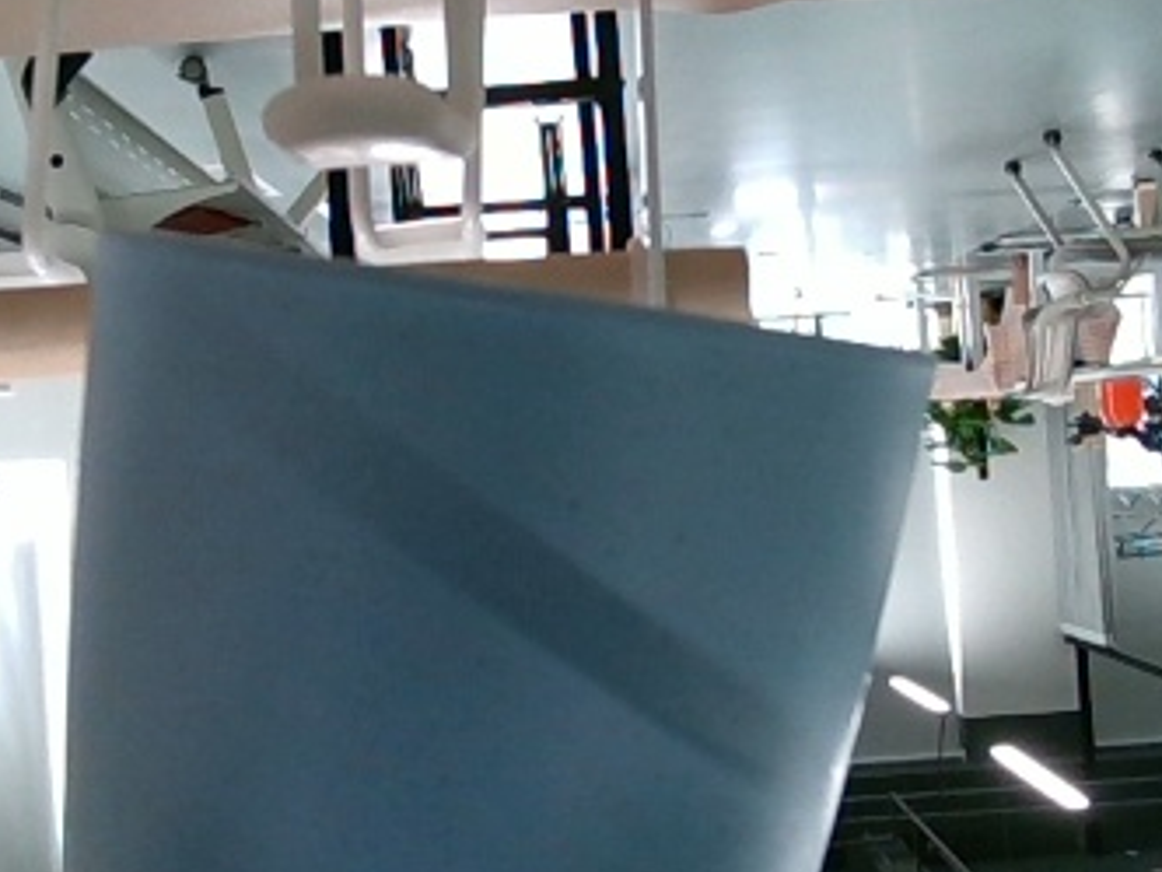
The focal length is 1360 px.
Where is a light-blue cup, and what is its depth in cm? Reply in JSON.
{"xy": [481, 604], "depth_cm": 10.6}
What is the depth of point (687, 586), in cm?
10.8
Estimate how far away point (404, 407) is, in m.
0.103
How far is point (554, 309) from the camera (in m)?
0.104
